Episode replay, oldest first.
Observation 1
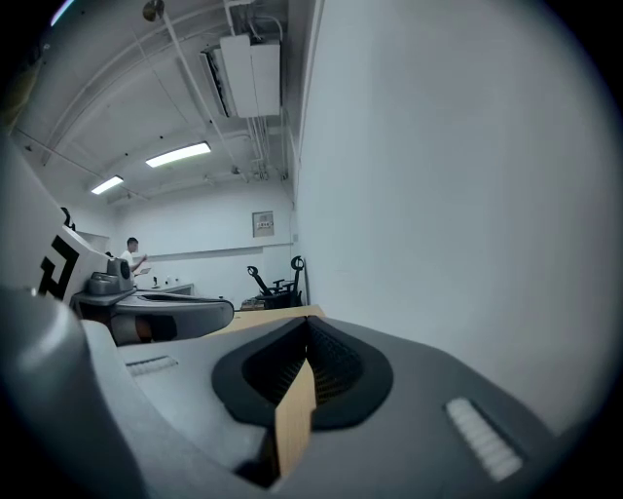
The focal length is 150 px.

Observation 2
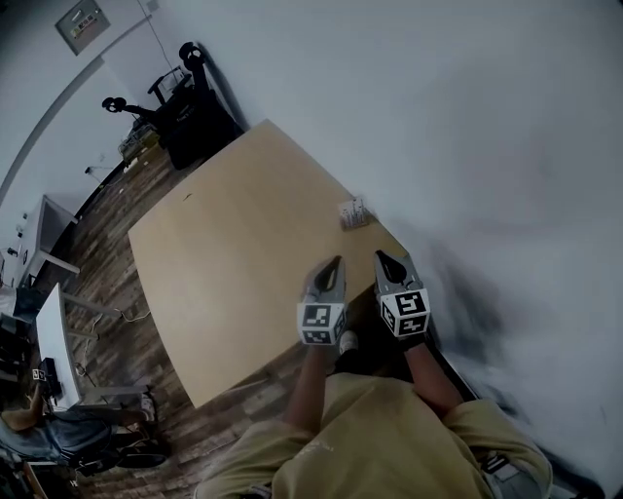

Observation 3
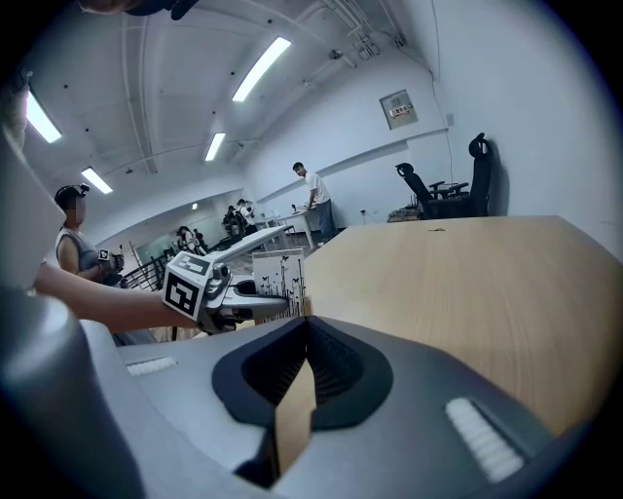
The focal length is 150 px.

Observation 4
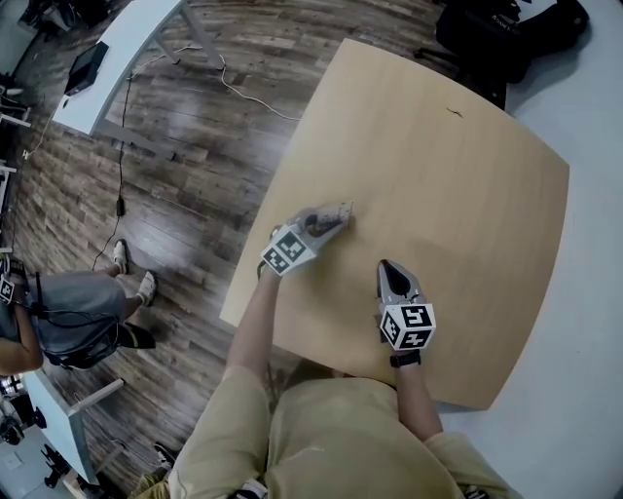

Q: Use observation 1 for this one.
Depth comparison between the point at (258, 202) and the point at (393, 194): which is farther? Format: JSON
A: {"estimate": "point at (258, 202)"}
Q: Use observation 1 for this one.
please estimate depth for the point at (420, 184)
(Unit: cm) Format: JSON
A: {"estimate_cm": 16.3}
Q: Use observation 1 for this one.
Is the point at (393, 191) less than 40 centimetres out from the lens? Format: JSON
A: {"estimate": true}
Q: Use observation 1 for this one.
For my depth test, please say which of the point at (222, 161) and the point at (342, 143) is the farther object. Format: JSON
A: {"estimate": "point at (222, 161)"}
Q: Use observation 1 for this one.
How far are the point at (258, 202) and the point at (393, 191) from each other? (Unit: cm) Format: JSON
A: {"estimate_cm": 318.6}
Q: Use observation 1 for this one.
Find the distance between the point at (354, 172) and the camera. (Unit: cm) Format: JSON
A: {"estimate_cm": 35.5}
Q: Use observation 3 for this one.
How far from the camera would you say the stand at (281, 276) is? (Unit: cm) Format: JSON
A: {"estimate_cm": 22.9}
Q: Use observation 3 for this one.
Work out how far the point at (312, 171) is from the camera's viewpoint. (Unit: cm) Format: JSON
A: {"estimate_cm": 305.7}
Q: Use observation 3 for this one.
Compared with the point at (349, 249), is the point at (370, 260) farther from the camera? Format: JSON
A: {"estimate": false}
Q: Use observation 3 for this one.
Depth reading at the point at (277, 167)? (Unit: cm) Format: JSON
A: {"estimate_cm": 364.7}
